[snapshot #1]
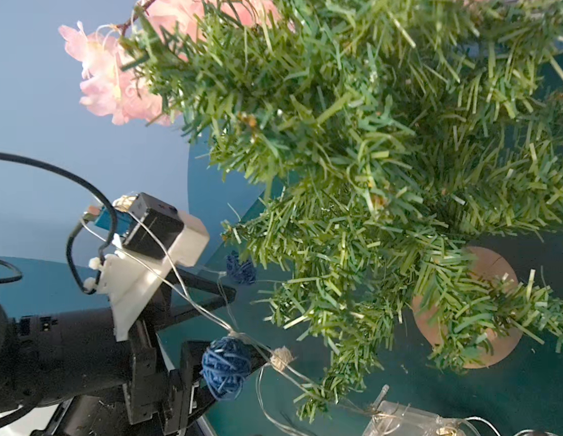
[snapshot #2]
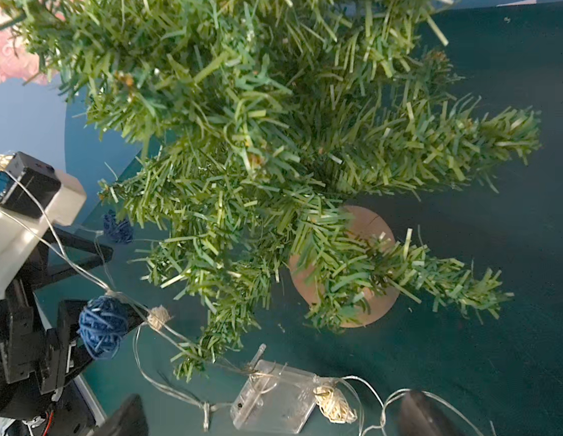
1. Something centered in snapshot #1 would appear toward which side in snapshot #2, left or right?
left
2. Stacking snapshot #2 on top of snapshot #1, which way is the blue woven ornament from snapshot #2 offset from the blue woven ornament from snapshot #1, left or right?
left
